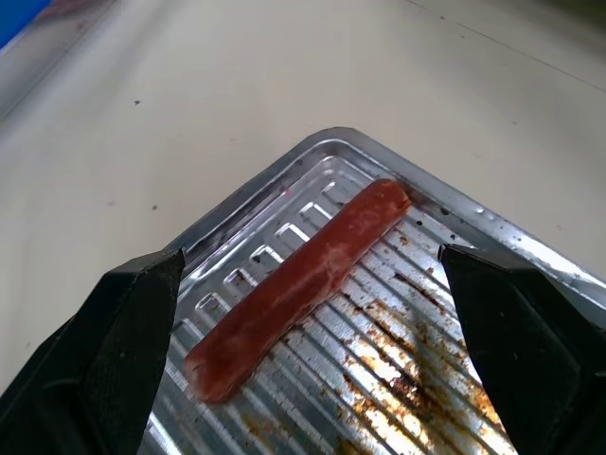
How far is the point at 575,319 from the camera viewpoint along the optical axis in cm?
6.0

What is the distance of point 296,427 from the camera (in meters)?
0.11

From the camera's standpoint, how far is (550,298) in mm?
65

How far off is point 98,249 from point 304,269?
87 millimetres

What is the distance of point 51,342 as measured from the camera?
0.196 ft

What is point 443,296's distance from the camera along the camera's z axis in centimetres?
12.0

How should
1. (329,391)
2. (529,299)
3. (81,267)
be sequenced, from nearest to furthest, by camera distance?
(529,299)
(329,391)
(81,267)

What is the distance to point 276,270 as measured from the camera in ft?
0.42

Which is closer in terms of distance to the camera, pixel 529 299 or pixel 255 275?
pixel 529 299

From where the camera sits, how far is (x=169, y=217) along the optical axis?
0.15 m

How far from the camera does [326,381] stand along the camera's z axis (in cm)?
11.4

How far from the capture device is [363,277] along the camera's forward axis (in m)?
0.13

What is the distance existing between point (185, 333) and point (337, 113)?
0.361ft

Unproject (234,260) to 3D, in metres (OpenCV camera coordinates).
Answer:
(-0.024, 0.012, 0.138)

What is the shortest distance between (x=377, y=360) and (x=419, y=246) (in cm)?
4.1

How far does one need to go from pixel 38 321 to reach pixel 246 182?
0.312ft

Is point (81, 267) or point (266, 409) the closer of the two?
point (266, 409)

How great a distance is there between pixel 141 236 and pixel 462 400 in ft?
0.42

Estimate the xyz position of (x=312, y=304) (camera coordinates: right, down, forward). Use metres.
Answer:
(0.005, 0.025, 0.122)

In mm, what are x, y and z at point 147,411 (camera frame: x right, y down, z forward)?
(-31, 37, 74)

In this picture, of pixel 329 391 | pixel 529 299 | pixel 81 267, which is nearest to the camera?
pixel 529 299

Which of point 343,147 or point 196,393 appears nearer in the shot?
point 196,393

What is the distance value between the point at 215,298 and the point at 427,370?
73 millimetres
